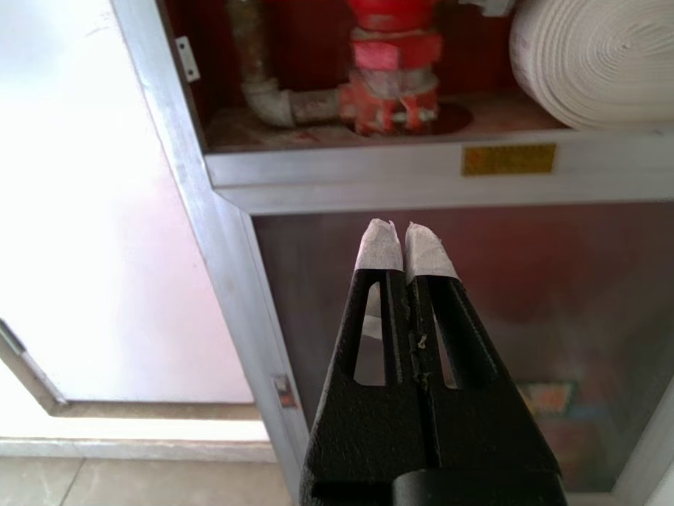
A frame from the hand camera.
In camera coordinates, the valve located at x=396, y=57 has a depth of 0.465 m.
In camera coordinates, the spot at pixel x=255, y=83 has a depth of 0.530 m.
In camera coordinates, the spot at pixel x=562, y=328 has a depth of 0.614 m.
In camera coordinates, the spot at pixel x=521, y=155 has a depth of 0.467 m.
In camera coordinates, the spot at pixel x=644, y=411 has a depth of 0.705 m.
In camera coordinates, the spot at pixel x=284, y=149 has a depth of 0.499 m.
